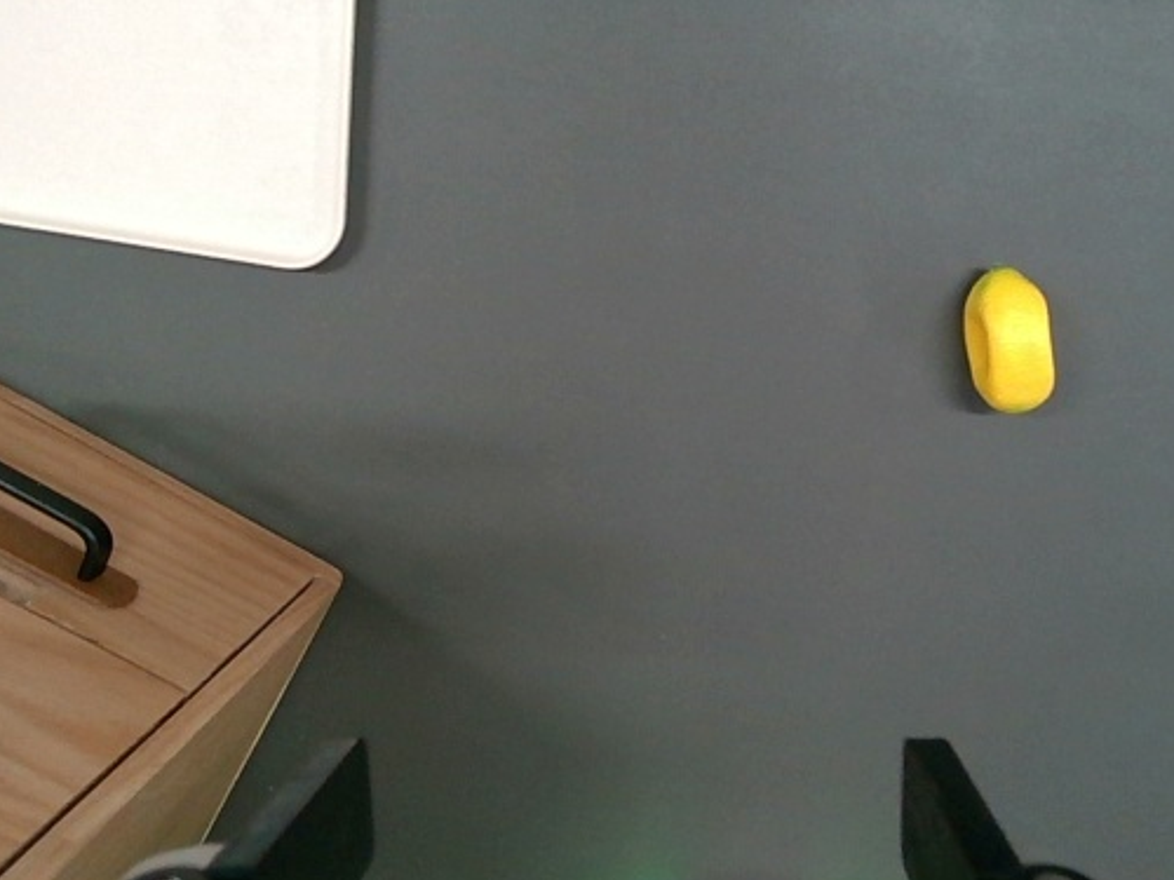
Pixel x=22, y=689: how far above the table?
20.9 cm
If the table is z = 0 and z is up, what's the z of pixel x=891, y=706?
0.0 cm
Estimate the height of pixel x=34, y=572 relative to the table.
14.4 cm
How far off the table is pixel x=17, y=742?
23.4 cm
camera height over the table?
55.6 cm
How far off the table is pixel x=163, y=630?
13.5 cm
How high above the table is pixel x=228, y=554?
4.7 cm
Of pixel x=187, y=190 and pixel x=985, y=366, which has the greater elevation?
pixel x=985, y=366
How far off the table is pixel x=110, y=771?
22.7 cm
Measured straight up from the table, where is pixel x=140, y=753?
21.3 cm
